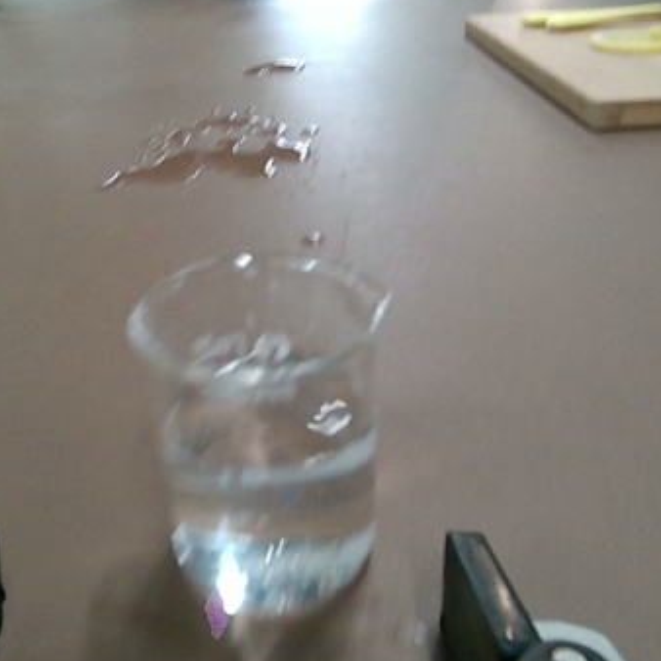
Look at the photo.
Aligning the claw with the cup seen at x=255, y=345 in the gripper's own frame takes 0.4 centimetres right and 2.7 centimetres up.
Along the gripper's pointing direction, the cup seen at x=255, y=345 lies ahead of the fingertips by 8.6 centimetres.
